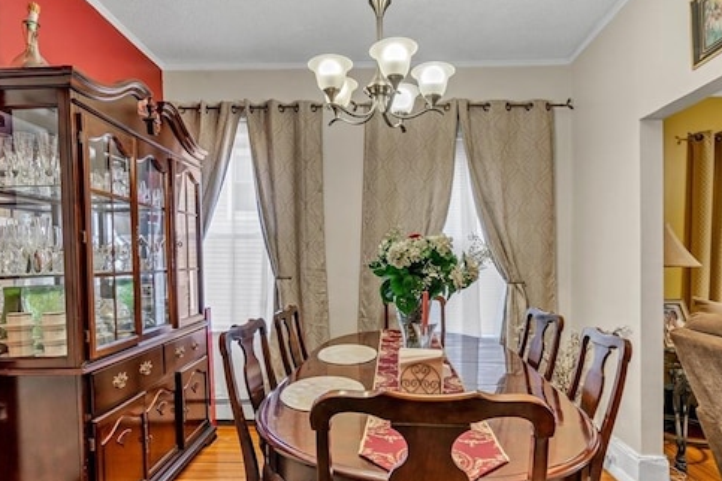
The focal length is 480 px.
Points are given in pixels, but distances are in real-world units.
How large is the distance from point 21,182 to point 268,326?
2020 mm

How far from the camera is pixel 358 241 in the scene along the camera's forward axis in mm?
3720

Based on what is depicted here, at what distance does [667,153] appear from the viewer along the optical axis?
383 cm

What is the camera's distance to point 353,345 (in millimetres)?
2552

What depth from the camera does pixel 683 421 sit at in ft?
9.81

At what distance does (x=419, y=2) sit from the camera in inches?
113

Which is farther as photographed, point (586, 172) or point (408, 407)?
point (586, 172)

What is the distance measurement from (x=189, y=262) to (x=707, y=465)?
359 centimetres

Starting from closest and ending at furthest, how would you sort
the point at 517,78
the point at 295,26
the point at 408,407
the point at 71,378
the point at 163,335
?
the point at 408,407 → the point at 71,378 → the point at 163,335 → the point at 295,26 → the point at 517,78

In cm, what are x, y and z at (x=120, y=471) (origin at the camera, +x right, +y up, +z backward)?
(-112, -107, -218)

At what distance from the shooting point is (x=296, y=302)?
3628mm

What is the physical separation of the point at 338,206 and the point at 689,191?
109 inches

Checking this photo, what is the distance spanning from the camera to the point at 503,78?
374 centimetres

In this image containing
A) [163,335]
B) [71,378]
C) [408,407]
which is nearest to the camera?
[408,407]

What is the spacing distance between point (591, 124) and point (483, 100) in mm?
801

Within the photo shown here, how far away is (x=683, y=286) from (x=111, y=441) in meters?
4.05

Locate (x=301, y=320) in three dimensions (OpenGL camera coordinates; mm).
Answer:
(-451, -608, -3593)

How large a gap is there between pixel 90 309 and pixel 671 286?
13.1 feet

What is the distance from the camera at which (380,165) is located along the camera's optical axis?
12.0 ft

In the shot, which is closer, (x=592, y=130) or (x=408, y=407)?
(x=408, y=407)

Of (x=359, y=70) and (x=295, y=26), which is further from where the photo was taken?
(x=359, y=70)

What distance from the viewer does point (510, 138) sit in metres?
3.63

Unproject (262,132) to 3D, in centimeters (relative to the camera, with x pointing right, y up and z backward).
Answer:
(-75, 82, -368)
